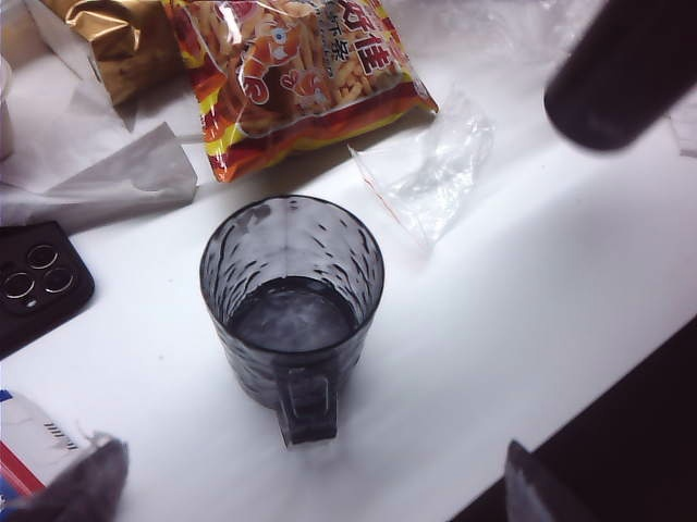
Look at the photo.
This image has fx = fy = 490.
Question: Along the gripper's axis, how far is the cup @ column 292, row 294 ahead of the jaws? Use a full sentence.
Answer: Projected onto the approach axis, the distance from the fingertips to the cup @ column 292, row 294 comes to 18 cm.

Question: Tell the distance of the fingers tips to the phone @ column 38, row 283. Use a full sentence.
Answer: Distance from the claw tips to the phone @ column 38, row 283 is estimated at 25 cm.

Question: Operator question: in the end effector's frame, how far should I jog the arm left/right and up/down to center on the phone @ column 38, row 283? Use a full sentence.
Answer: The alignment correction needed for the phone @ column 38, row 283 in the gripper's frame is 17 cm left and 7 cm down.

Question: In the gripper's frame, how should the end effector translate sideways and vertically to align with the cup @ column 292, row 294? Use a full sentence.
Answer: Aligning the claw with the cup @ column 292, row 294 in the tool frame takes 3 cm left and 8 cm down.

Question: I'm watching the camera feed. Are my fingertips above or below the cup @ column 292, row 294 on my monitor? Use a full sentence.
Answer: The fingertips appear below the cup @ column 292, row 294 in the 2D image.

